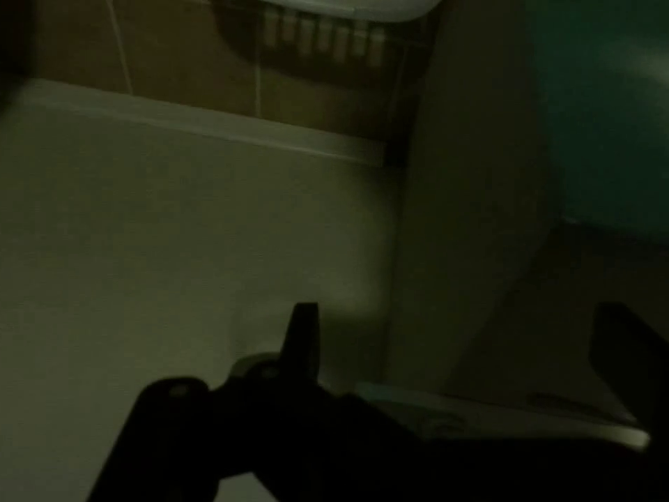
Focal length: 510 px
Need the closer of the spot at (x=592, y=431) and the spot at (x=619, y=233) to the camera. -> Comparing the spot at (x=592, y=431) with the spot at (x=619, y=233), the nearer to the camera is the spot at (x=619, y=233).
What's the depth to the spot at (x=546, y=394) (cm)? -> From the viewpoint of this photo, the spot at (x=546, y=394) is 39.5 cm away.
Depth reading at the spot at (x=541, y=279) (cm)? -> The range from the camera to the spot at (x=541, y=279) is 29.6 cm.
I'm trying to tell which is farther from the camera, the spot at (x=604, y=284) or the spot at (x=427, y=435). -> Between the spot at (x=604, y=284) and the spot at (x=427, y=435), the one lying at greater depth is the spot at (x=427, y=435).
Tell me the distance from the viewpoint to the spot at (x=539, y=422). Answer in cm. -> In camera coordinates, the spot at (x=539, y=422) has a depth of 41.8 cm.
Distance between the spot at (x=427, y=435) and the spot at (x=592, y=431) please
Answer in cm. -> Measured in 3D, the distance from the spot at (x=427, y=435) to the spot at (x=592, y=431) is 13.9 cm.
